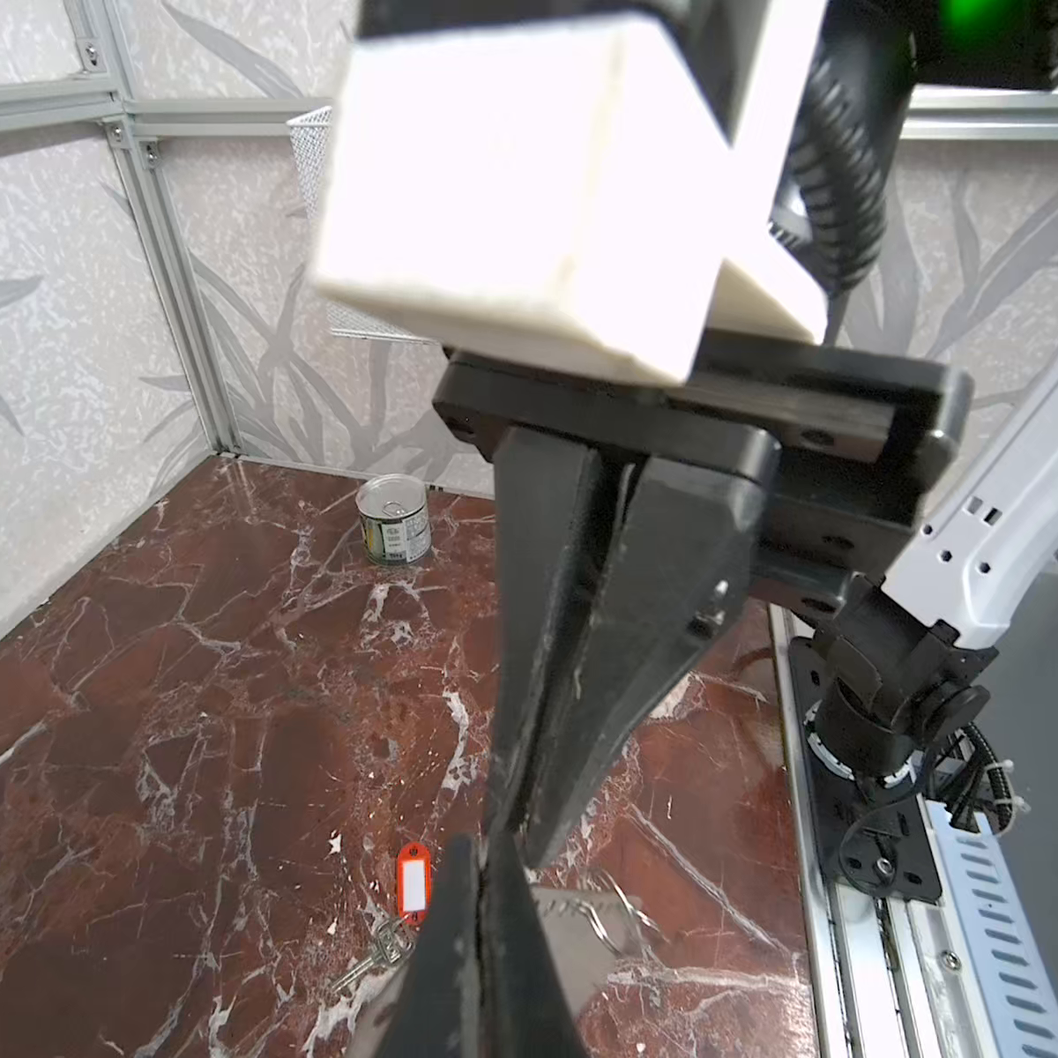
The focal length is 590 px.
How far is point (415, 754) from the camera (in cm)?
47.0
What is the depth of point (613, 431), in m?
0.113
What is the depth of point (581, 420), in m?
0.116
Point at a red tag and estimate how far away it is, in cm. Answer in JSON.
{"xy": [413, 857], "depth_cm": 41.0}
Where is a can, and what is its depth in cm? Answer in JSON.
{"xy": [391, 497], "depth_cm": 62.5}
